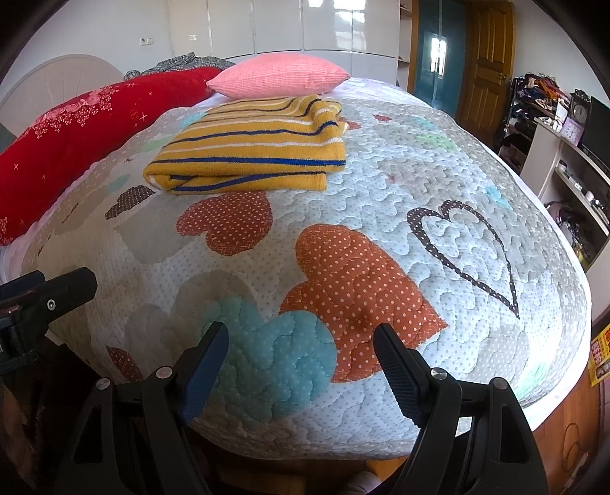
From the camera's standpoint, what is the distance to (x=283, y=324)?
140 millimetres

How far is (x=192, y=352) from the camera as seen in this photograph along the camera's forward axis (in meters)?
0.082

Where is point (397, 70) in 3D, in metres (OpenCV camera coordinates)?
(0.910, -1.823, 1.532)

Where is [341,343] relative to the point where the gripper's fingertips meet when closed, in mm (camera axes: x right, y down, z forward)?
(23, 13, 6)

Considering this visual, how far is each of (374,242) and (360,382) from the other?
0.339 ft

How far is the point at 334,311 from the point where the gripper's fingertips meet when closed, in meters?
0.024

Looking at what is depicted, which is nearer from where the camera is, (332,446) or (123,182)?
(332,446)

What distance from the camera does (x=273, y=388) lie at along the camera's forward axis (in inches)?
4.97

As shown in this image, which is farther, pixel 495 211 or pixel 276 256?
pixel 495 211

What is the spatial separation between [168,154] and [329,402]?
27.0 centimetres

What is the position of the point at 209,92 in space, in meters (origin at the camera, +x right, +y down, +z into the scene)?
(-0.431, -0.791, 0.818)

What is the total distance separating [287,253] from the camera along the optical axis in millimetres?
165

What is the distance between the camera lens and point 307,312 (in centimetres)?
14.3

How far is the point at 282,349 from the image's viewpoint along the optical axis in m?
0.135

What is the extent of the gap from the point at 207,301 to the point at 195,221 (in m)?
0.084

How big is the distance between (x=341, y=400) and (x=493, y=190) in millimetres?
326

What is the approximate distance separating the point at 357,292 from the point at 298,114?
0.214m

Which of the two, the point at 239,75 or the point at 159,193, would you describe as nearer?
the point at 159,193

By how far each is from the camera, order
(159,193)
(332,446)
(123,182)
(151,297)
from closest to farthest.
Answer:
(332,446)
(151,297)
(159,193)
(123,182)

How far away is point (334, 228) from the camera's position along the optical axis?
0.184 metres

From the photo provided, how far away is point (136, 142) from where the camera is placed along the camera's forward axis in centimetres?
43.2

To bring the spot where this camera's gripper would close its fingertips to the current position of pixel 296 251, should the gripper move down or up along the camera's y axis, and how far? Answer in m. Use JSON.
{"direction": "up", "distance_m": 0.043}

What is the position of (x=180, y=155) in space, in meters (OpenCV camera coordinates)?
(-0.124, -0.109, 0.200)

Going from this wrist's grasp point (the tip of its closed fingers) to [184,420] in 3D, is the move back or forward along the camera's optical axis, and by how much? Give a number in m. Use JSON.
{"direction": "back", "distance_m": 0.075}

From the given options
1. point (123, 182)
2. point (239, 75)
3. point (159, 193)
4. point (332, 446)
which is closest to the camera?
point (332, 446)

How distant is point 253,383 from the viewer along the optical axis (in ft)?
0.418

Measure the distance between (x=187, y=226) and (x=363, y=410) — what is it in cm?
19.7
